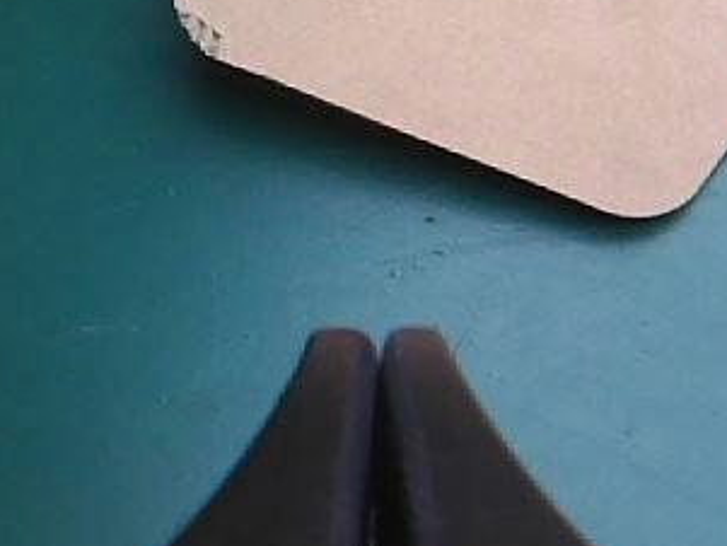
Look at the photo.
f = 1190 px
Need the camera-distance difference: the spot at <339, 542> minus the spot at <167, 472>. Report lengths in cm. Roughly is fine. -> approx. -16 centimetres
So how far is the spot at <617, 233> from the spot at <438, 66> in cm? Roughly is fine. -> approx. 6 centimetres
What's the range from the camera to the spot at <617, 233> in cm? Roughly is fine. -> approx. 26 centimetres
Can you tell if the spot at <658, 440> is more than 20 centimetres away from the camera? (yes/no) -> yes
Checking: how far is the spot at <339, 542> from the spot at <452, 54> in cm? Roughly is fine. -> approx. 21 centimetres
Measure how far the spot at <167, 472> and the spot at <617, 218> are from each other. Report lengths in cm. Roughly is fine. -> approx. 11 centimetres
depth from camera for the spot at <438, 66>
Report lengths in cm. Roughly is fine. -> approx. 28 centimetres
